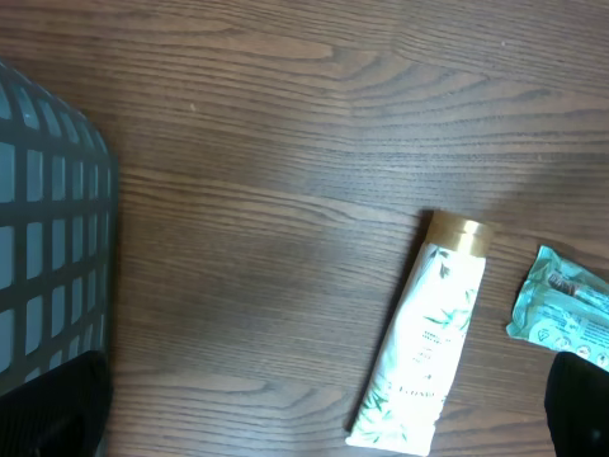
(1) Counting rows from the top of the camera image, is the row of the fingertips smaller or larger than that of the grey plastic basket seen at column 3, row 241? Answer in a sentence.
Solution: The row number is larger for the fingertips.
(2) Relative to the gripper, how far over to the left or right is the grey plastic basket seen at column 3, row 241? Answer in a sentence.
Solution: It comes to 13.4cm to the left.
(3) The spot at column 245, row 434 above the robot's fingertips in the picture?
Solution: No.
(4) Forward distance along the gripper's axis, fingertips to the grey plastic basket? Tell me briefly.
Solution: Close to 8.1cm.
